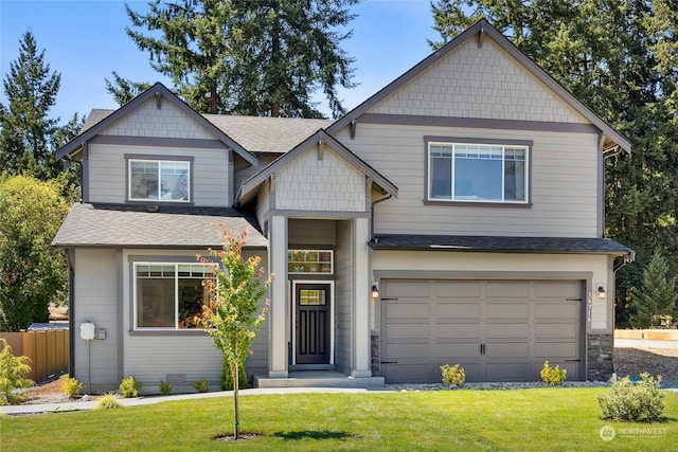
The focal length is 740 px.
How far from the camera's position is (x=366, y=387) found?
14875 mm

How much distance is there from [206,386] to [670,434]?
9.18 m

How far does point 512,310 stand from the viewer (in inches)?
659

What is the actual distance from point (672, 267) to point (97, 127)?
27314 mm

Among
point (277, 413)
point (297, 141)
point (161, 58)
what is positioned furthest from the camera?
point (161, 58)

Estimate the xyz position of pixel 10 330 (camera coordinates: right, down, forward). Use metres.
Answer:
(-12.07, 3.85, 27.06)

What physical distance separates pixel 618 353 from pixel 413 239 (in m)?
9.64

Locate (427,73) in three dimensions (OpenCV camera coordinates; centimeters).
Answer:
(203, -349, 1689)

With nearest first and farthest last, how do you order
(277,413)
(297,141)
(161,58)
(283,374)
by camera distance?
(277,413), (283,374), (297,141), (161,58)

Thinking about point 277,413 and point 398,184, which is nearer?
point 277,413

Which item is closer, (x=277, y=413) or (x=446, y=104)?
(x=277, y=413)

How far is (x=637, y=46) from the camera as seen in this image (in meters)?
36.1

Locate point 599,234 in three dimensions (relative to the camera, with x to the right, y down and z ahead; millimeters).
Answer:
(6178, 201, 17516)

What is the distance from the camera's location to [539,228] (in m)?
17.2

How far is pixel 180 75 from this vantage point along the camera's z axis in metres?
34.7

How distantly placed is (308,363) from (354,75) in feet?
73.5

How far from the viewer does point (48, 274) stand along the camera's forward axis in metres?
27.4

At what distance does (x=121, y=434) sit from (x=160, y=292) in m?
5.84

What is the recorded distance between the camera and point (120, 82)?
116 feet

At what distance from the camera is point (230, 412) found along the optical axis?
11805 mm

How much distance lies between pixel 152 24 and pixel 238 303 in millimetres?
28578

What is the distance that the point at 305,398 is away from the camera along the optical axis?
13031mm
